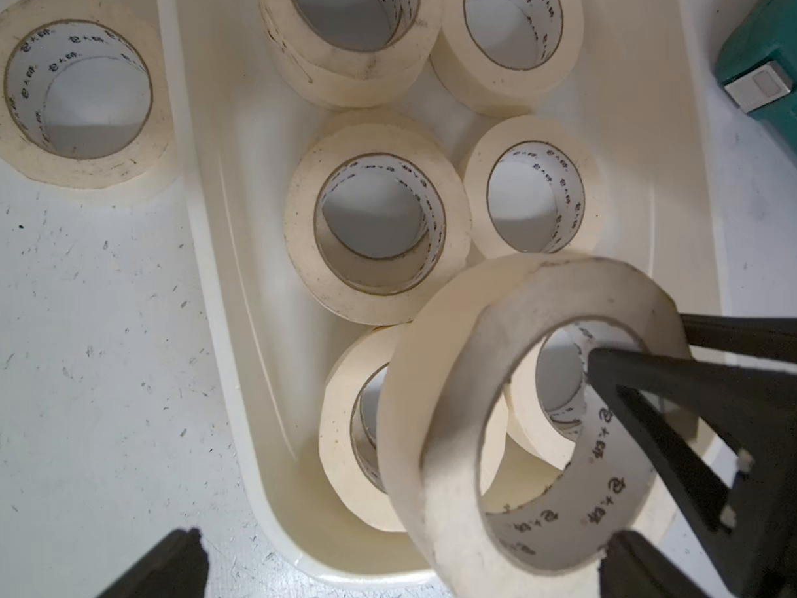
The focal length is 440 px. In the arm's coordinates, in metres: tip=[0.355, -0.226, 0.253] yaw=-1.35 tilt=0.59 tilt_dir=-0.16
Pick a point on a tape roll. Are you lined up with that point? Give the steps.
Tape roll: pixel (452, 457)
Where the gripper would land: (338, 420)
Offset right in the picture ≈ 0.022 m
Offset up in the picture ≈ 0.009 m, ignoring height (the point only appears below the landing spot because of the viewpoint)
Picture right, in the arm's axes = (cos(yaw), sin(yaw)) = (cos(-1.35), sin(-1.35)) = (0.219, -0.976)
Picture up, in the arm's axes = (-sin(yaw), cos(yaw)) = (0.976, 0.219)
Move = offset right * picture right + offset up * picture up = 0.022 * (0.219, -0.976) + 0.009 * (0.976, 0.219) = (0.014, -0.020) m
Goal = tip + move = (0.355, -0.226) + (0.014, -0.020) = (0.369, -0.246) m
Distance to move = sqrt(0.014^2 + (-0.020)^2) = 0.024 m
Lined up (within 0.02 m)? 0.024 >= 0.02, so no
